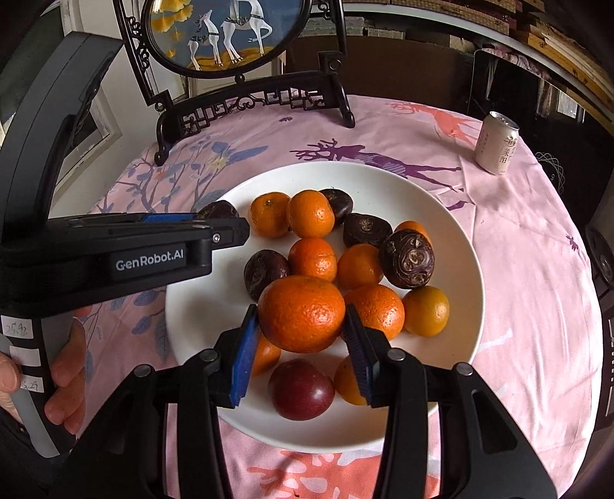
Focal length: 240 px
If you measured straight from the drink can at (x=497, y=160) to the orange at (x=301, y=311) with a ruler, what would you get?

Roughly 14.1in.

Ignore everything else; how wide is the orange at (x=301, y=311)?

The orange at (x=301, y=311): about 1.6in.

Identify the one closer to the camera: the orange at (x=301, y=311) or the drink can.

Looks like the orange.

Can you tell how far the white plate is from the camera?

Maybe 7.2in.

